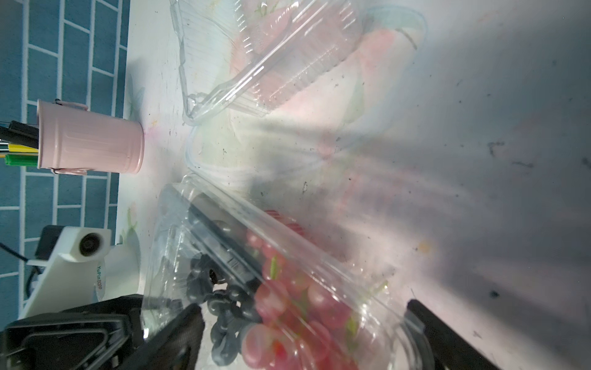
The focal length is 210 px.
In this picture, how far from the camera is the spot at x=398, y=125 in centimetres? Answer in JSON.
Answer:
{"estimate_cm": 12.2}
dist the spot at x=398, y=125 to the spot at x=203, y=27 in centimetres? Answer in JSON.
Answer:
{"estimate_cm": 26.2}
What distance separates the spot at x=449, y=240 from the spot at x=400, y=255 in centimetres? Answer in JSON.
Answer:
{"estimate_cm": 2.5}
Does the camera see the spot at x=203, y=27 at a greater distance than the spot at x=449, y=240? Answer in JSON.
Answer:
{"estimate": true}
